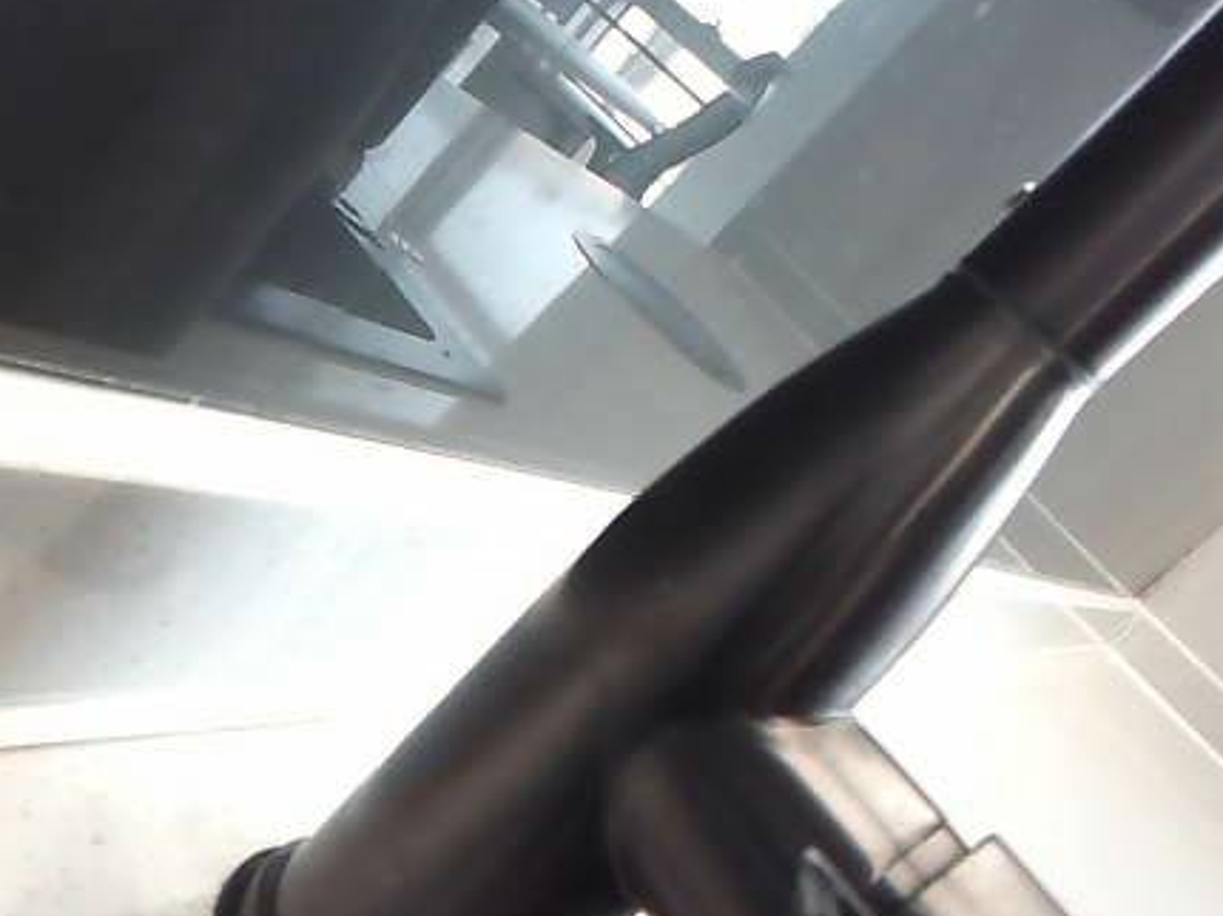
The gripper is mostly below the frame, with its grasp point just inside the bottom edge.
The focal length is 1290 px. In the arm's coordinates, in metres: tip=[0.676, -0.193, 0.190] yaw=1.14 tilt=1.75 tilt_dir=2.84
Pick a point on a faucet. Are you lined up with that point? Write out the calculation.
Faucet: pixel (786, 533)
Spot straight below the gripper: below the image
Gap right in the image: about 0.037 m
Gap up in the image: about 0.072 m
Image right, in the arm's axes = (cos(yaw), sin(yaw)) = (cos(1.14), sin(1.14)) = (0.418, 0.909)
Image up, in the arm's axes = (-sin(yaw), cos(yaw)) = (-0.909, 0.418)
Move = gap right * image right + gap up * image up = 0.037 * (0.418, 0.909) + 0.072 * (-0.909, 0.418) = (-0.050, 0.064) m
Target = tip + move = (0.676, -0.193) + (-0.050, 0.064) = (0.626, -0.129) m
Distance to move = sqrt((-0.050)^2 + 0.064^2) = 0.081 m
Lined up (within 0.02 m)? 0.081 >= 0.02, so no
